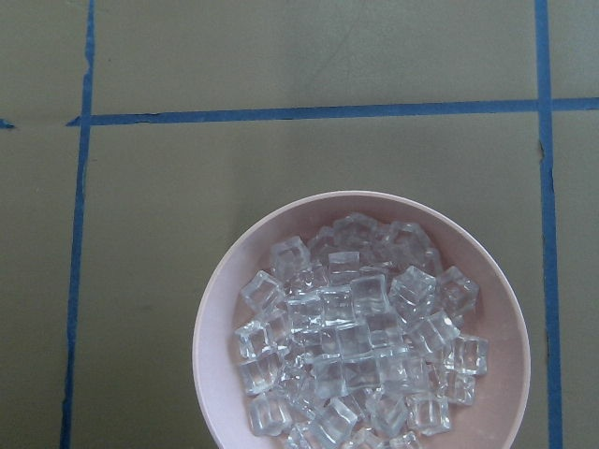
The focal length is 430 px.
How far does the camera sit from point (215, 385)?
0.947ft

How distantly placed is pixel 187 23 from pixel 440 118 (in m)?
0.246

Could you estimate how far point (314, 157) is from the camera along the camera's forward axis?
376mm

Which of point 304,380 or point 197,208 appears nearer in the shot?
point 304,380

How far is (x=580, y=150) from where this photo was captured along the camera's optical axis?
34.7cm

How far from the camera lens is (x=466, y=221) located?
354 millimetres

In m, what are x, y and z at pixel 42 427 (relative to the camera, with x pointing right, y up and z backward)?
(-0.231, -0.184, -0.386)

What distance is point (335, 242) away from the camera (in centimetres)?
31.9

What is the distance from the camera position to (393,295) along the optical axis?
0.989 feet

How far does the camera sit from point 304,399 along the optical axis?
307mm

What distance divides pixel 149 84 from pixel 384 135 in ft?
0.724

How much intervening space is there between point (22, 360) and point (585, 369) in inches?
18.80

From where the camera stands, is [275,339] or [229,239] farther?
[229,239]

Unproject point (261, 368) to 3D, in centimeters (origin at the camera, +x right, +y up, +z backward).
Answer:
(-2.9, -10.6, -31.7)

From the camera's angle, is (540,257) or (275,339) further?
(540,257)

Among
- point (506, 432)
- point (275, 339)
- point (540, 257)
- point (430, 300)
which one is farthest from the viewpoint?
point (540, 257)

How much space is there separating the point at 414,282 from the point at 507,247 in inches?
4.00

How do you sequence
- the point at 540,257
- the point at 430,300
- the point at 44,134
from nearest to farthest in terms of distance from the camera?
the point at 430,300
the point at 540,257
the point at 44,134

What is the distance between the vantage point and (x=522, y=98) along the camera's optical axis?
356mm

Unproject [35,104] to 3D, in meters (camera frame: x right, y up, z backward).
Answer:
(-0.255, 0.114, -0.414)

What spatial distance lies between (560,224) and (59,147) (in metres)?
0.445

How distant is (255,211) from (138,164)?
0.119m

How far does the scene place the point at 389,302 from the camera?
0.301 metres
